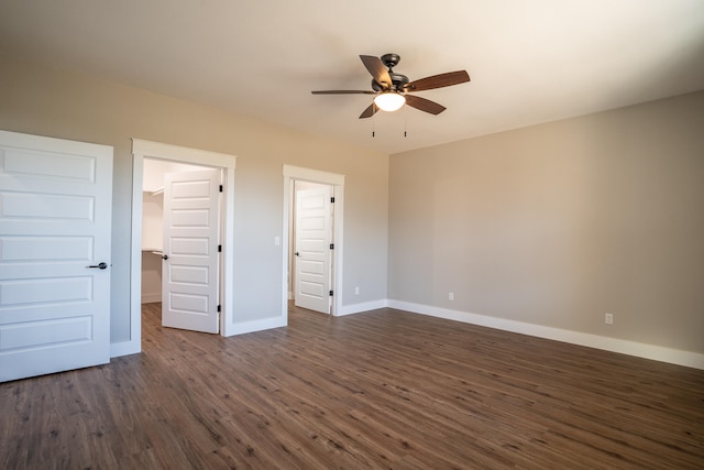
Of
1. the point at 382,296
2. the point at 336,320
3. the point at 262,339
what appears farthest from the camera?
the point at 382,296

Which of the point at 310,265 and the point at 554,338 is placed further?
the point at 310,265

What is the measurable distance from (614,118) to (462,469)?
4.24m

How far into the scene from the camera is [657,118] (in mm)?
3891

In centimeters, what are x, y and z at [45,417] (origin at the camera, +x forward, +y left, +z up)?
(249, 216, -129)

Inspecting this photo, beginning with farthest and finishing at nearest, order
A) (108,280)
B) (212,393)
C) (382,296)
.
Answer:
(382,296) → (108,280) → (212,393)

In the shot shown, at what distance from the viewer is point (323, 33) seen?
2699 mm

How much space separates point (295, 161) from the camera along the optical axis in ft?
17.0

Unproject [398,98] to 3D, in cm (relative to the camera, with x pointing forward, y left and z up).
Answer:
(290, -38, 112)

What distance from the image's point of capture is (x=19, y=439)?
2.21 meters

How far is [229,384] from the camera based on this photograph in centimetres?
308

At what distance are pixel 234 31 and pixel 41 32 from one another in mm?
1518

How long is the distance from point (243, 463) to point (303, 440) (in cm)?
39

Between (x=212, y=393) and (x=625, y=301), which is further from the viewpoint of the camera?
(x=625, y=301)

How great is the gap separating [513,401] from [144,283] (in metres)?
6.41

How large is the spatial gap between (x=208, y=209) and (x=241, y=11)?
8.91ft

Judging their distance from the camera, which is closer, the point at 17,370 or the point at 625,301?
the point at 17,370

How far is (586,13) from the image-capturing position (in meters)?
2.43

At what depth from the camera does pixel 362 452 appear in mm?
2135

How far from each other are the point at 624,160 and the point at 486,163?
164cm

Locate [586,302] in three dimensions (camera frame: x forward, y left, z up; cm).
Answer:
(432, -287, -82)

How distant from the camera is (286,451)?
214cm

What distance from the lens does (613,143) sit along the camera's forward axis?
417 cm
